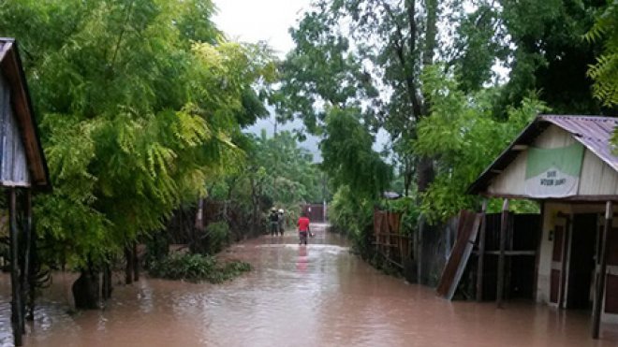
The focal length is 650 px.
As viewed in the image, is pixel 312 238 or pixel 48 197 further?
pixel 312 238

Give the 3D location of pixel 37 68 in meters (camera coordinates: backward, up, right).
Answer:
(-10.34, 1.67, -4.32)

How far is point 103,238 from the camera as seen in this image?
10.6m

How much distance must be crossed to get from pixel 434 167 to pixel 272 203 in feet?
69.9

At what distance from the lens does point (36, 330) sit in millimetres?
10250

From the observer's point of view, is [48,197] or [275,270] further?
[275,270]

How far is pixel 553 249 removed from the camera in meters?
13.6

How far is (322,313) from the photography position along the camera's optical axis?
12266 millimetres

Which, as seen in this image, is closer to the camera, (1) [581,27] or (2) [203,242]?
(1) [581,27]

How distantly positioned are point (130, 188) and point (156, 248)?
7015 millimetres

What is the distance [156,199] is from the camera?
38.7 ft

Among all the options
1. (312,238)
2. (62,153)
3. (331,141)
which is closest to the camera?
(62,153)

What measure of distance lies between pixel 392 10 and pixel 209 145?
867 cm

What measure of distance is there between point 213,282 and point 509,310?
23.7 ft

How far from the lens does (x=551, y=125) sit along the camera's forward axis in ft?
38.9

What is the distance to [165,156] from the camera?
1013cm

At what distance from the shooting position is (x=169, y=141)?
1079 cm

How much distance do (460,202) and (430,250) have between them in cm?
159

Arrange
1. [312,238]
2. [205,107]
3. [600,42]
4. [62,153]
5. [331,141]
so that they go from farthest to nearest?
[312,238], [331,141], [600,42], [205,107], [62,153]

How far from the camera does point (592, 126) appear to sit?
1126 cm

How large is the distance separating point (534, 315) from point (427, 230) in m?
4.16

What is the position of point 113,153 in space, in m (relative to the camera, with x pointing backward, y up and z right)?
(-10.22, 0.31, -3.08)

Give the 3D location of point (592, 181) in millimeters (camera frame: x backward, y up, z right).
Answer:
(-10578, -137, 4621)
